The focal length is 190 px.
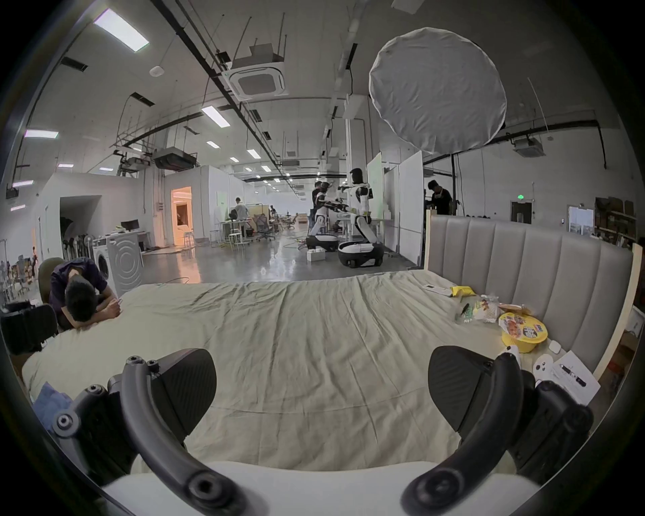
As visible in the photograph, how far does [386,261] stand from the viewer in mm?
3232

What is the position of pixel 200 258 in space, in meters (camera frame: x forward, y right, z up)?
(4.174, -3.096, -0.007)

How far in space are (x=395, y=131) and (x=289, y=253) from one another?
3.549 metres

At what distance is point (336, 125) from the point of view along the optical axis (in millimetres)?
5799

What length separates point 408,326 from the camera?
1.820ft

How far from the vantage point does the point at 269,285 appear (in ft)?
3.190

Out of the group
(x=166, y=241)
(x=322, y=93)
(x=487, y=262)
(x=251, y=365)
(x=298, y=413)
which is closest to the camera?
(x=298, y=413)

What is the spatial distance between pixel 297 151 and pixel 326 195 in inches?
169.27

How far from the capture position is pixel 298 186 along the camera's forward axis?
6824mm

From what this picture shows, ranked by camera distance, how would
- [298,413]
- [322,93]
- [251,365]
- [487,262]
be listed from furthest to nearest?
[322,93]
[487,262]
[251,365]
[298,413]

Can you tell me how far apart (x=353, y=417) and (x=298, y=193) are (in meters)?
7.131

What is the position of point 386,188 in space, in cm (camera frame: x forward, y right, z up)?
(391.8, 142.3, 154.9)

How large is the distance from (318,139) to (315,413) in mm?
8122

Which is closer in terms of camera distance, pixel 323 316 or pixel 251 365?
pixel 251 365

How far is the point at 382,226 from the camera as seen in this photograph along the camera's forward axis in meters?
4.167

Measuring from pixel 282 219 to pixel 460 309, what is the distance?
6.702 metres

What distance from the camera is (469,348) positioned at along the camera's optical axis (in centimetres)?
39.5

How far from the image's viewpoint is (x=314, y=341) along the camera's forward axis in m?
0.523

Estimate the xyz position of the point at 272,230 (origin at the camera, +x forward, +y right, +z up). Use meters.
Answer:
(6.680, -1.813, 0.995)

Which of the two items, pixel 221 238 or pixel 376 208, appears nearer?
pixel 376 208

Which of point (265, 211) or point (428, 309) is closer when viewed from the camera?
point (428, 309)

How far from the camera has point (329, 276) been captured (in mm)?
2646

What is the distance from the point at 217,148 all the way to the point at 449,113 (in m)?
8.062
